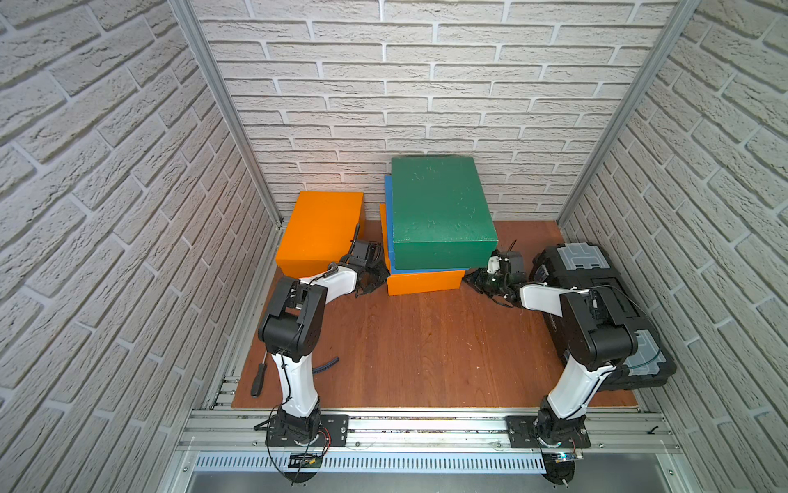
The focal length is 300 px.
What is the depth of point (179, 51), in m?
0.719
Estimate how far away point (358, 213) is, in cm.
109.9
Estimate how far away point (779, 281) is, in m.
0.530
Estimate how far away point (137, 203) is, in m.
0.600
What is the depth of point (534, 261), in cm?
97.5
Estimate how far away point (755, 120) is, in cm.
56.5
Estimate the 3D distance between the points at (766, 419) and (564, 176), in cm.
82.2
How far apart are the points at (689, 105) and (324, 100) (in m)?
0.945
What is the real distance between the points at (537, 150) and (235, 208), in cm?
103.6
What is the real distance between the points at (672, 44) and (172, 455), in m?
1.601
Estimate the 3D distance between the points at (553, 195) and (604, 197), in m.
0.204
